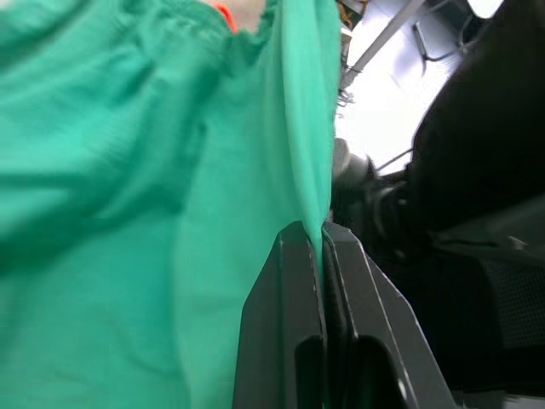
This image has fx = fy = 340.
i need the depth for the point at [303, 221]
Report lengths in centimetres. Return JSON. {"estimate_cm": 8.2}
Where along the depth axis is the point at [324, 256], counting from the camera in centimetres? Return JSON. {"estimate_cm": 7.4}
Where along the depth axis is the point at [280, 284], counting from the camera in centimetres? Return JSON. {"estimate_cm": 6.6}
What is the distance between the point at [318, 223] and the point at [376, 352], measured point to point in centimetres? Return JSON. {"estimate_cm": 3.2}
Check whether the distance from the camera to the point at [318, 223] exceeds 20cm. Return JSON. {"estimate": false}
